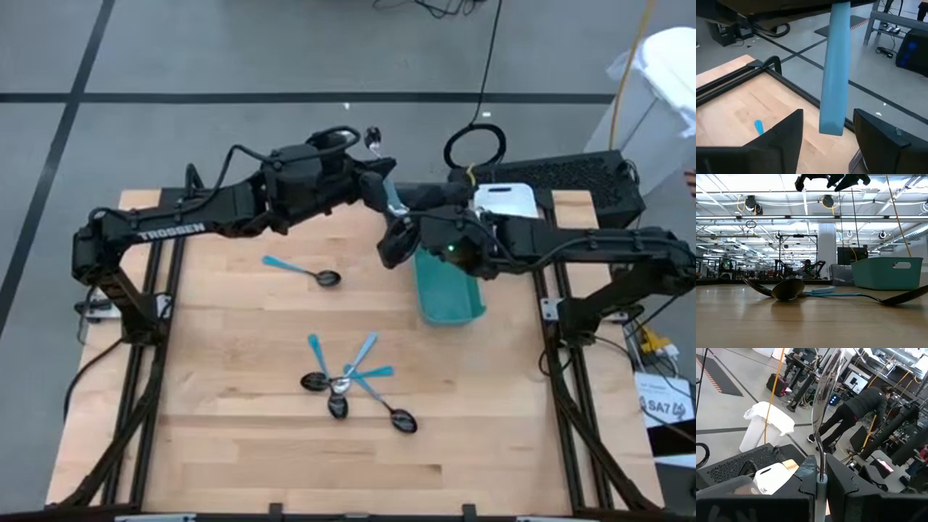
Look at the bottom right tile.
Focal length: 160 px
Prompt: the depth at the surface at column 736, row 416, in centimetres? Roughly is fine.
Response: Roughly 228 centimetres

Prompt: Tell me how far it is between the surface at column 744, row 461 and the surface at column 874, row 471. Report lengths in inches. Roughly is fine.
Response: Roughly 36 inches

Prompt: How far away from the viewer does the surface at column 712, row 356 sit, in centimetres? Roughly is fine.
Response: Roughly 353 centimetres

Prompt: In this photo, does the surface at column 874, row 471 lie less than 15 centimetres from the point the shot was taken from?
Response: No

